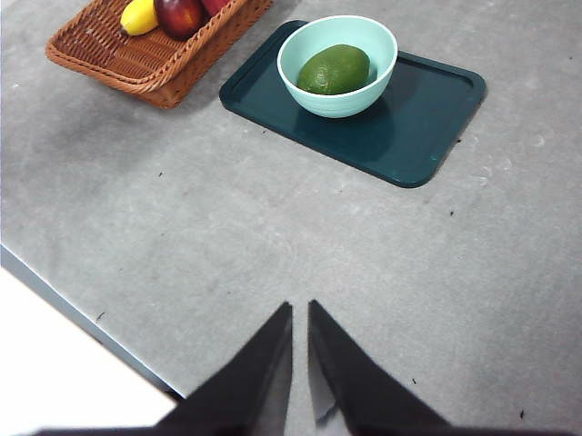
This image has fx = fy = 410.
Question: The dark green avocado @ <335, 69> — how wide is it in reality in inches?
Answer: 2.7

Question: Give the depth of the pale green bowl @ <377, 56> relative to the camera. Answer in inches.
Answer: 16.9

